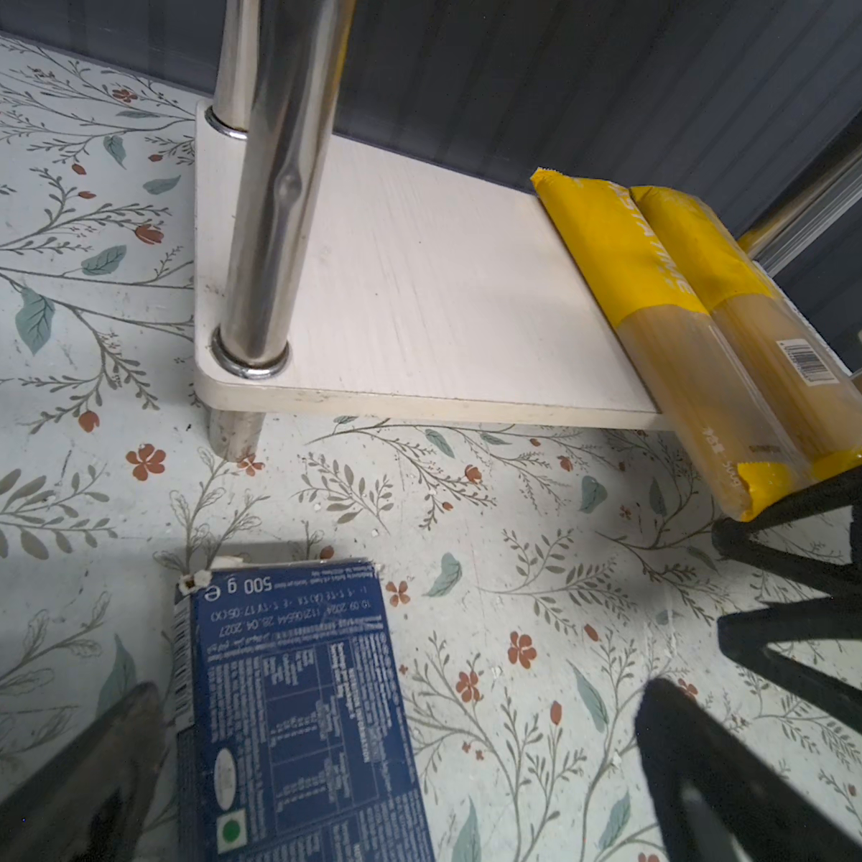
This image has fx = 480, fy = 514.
Operator: The gripper should point straight at the Barilla box seen at (x=297, y=756). How far must it move in each in-plane direction?
a: left: 33 mm / down: 67 mm
b: right: 33 mm / down: 67 mm
c: right: 33 mm / up: 67 mm
d: left: 33 mm / up: 67 mm
Robot: a
Operator: Distance the end effector must still advance to draw even with the long yellow bag seen at (x=742, y=453)?
a: 86 mm
b: 461 mm
c: 150 mm
d: 263 mm
Robot: c
Operator: The long yellow bag seen at (x=742, y=453), left or right of the fingertips, and how much?
a: left: 173 mm
b: right: 173 mm
Robot: b
